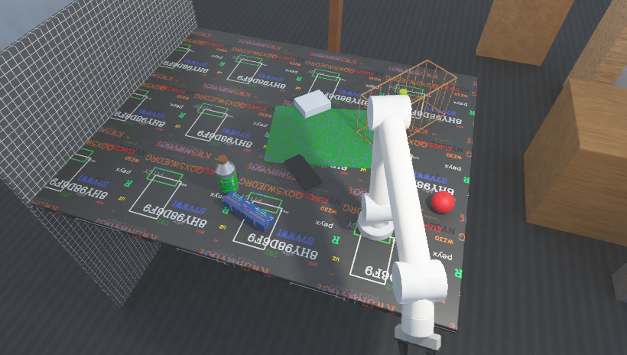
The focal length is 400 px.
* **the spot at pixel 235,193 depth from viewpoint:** 1.34 m
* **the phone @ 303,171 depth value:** 1.44 m
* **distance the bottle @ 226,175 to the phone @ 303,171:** 0.28 m
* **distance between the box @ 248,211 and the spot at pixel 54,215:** 0.77 m
